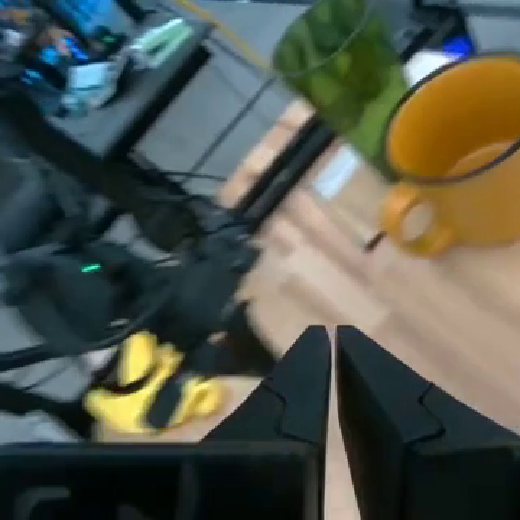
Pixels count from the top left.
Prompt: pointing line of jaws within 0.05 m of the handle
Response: no

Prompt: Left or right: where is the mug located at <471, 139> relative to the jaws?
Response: Right, I think.

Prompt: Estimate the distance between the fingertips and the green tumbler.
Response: Distance is 0.293 m.

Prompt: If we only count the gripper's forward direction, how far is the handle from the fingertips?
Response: About 0.240 m.

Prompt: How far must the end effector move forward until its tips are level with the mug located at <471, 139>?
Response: 0.278 m in the pointing direction.

